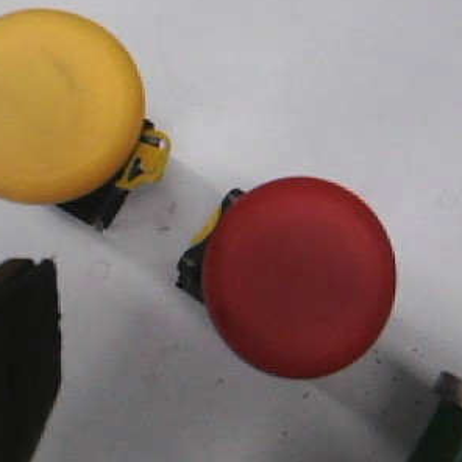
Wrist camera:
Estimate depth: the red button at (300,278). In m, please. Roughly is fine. Roughly 0.15 m.
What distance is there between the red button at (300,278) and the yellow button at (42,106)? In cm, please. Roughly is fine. It comes to 6 cm.
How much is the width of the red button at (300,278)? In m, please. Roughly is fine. That'd be about 0.04 m.
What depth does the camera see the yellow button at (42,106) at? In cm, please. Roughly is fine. The depth is 15 cm.
